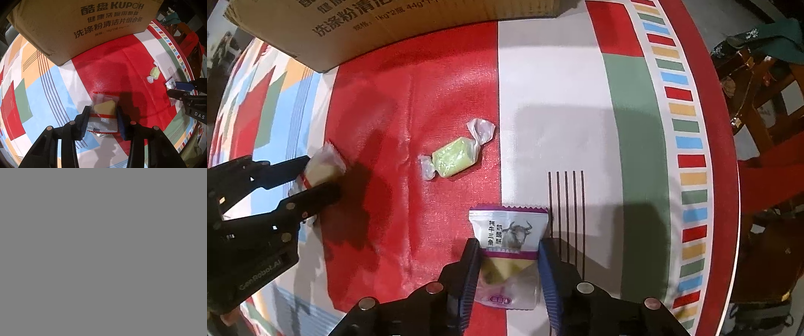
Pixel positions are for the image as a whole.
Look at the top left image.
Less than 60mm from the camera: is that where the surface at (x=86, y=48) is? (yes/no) no
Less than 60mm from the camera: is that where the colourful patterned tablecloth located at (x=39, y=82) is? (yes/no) no
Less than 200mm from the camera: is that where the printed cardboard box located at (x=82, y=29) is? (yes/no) yes
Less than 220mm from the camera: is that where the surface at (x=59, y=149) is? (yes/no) yes
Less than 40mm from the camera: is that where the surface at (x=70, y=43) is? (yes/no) no
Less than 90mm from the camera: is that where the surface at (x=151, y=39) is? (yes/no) no
